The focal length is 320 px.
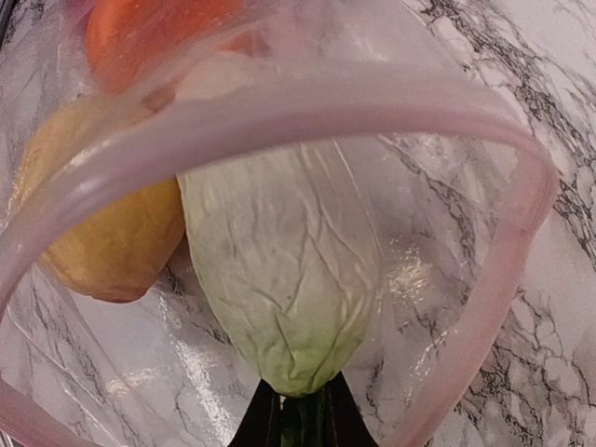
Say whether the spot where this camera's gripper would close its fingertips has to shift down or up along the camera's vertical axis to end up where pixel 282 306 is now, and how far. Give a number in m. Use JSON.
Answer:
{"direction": "up", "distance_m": 0.031}

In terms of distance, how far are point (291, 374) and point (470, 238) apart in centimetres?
10.6

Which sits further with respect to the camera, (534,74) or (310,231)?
(534,74)

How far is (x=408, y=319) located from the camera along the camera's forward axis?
128 millimetres

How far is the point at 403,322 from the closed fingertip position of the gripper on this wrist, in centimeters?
6.0

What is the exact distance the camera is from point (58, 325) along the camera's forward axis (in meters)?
0.15

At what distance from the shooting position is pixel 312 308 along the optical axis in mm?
77

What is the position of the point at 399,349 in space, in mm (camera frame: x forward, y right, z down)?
(126, 47, 56)

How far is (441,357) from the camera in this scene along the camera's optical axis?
0.12 meters

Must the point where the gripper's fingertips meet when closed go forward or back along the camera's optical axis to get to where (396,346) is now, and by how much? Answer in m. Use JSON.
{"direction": "forward", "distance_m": 0.033}

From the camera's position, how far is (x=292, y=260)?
3.19 inches

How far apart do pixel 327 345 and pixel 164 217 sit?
0.240 ft

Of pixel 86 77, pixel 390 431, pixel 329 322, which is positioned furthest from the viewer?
pixel 86 77

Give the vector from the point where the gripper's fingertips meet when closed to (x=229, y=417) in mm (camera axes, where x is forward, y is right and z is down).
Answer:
(34, -29, 39)

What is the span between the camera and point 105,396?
0.14 meters

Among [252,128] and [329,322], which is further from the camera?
[252,128]

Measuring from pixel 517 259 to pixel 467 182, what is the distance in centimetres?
4.5

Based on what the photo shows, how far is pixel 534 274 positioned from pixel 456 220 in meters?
0.05

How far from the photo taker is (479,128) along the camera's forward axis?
143mm

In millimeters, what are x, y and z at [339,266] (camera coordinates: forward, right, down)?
(81, 13, 12)

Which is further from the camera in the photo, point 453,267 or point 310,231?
point 453,267

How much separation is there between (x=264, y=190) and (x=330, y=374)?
52 millimetres

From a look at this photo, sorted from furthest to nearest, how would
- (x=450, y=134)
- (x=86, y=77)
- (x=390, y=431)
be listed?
(x=86, y=77), (x=450, y=134), (x=390, y=431)

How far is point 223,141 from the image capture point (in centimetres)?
15.6

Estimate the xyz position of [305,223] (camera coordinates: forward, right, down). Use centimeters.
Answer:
(8.3, 0.4, 0.1)

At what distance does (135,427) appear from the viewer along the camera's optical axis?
130 millimetres

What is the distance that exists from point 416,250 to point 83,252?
13.4cm
